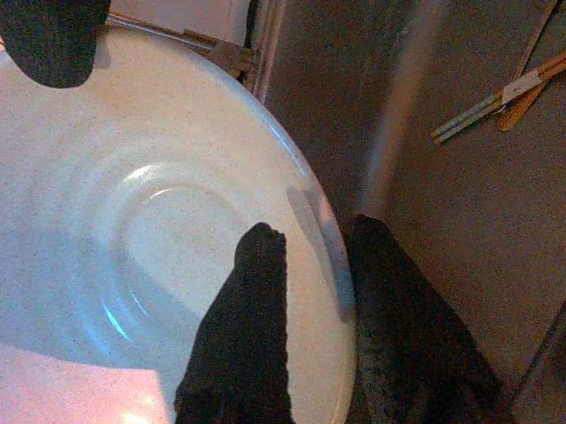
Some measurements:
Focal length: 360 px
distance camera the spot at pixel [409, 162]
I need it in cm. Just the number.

40.3

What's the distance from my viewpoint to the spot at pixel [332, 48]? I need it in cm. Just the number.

39.7

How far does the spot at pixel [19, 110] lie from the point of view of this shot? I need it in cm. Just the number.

12.7

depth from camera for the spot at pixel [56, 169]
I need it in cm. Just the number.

14.5

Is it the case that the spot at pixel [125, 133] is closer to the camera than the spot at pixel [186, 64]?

No.

